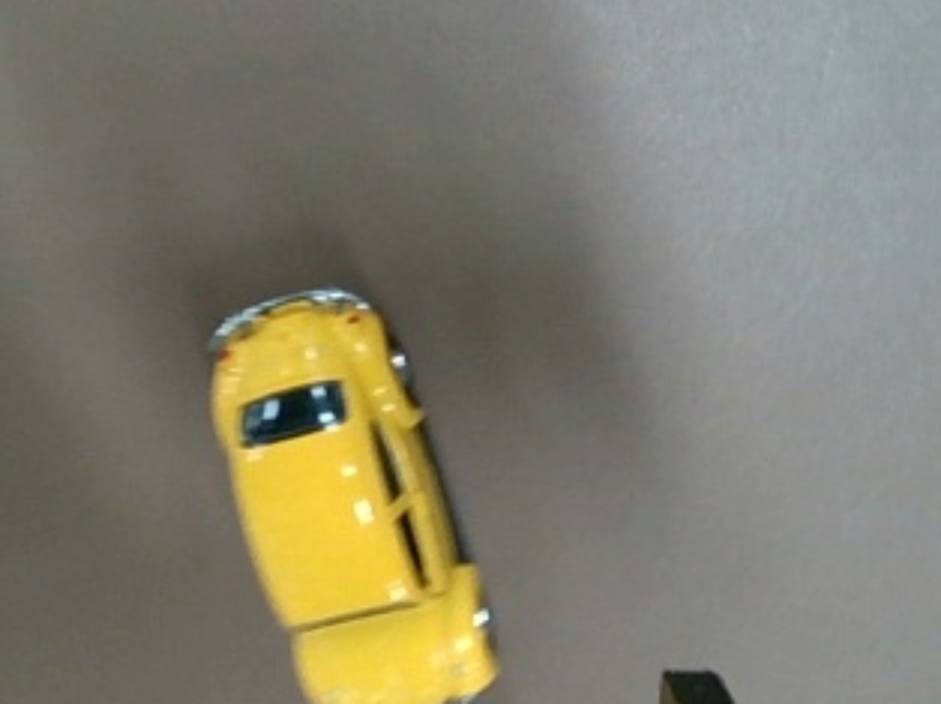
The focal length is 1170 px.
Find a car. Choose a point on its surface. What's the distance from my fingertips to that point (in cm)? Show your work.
Where the fingertips would meet: pixel (320, 694), depth ≈ 16.4 cm
Car: pixel (340, 543), depth ≈ 26.2 cm
Forward = object depth - fingertip depth = 26.2 - 16.4 = 9.8 cm
Right of the fingertips ≈ -0.2 cm
Down from the fingertips ≈ 0.3 cm
Distance = sqrt(forward^2 + right^2 + down^2) = sqrt(9.8^2 + (-0.2)^2 + 0.3^2) = 9.8 cm
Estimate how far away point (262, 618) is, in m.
0.31
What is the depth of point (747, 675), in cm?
29.2
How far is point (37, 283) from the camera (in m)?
0.30
